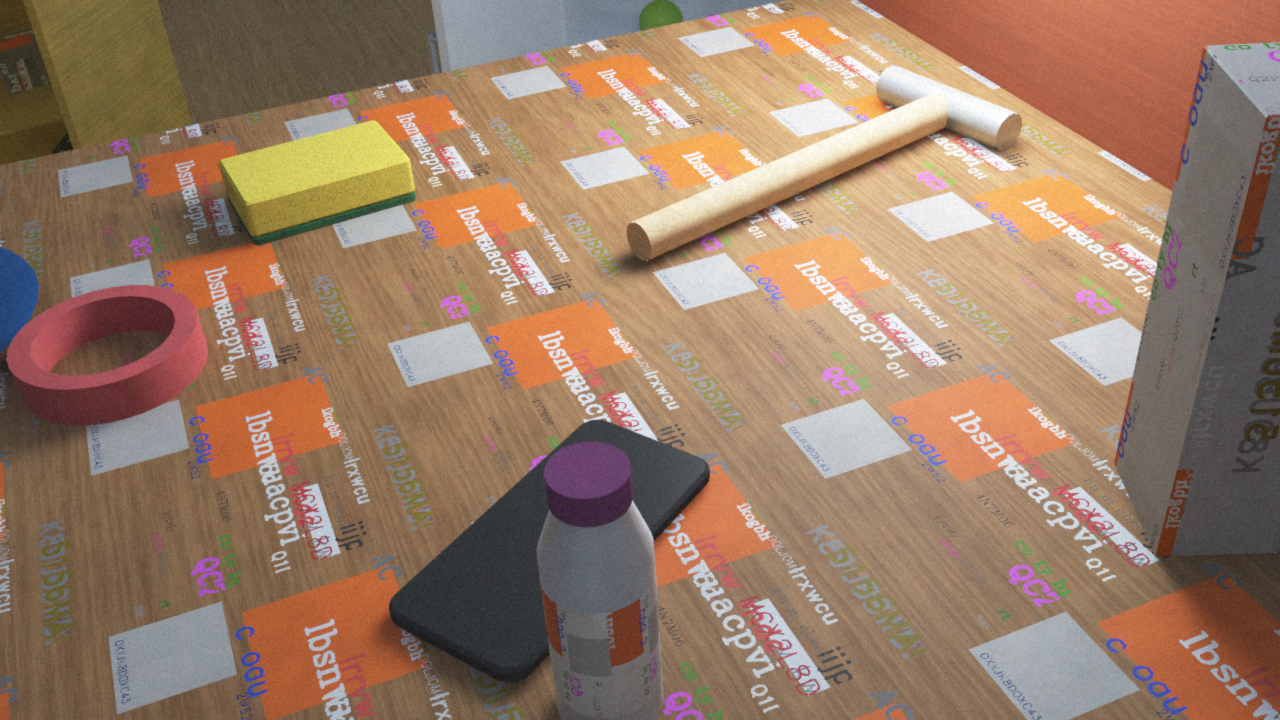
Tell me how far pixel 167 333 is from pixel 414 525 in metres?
0.24

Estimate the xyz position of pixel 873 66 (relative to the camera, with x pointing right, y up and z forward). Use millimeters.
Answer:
(181, 227, 997)

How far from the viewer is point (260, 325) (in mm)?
746

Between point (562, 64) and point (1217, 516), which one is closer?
point (1217, 516)

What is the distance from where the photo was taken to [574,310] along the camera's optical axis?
0.74m

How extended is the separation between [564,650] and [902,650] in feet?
0.48

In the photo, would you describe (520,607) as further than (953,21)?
No

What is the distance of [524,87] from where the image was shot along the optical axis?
1.00 meters

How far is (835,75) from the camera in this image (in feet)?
3.24

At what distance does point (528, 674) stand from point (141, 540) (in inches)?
8.23

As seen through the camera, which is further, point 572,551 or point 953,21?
point 953,21

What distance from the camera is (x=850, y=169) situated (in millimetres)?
855

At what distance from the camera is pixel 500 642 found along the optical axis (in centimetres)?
52.9

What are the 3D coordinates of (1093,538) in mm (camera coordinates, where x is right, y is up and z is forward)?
(201, -79, 571)

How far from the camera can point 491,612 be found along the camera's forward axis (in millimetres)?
543

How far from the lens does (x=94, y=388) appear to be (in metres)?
0.66

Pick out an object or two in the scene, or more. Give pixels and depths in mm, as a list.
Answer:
- bottle [599, 588]: 447 mm
- sponge [317, 181]: 820 mm

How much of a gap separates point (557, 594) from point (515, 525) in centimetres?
13.4
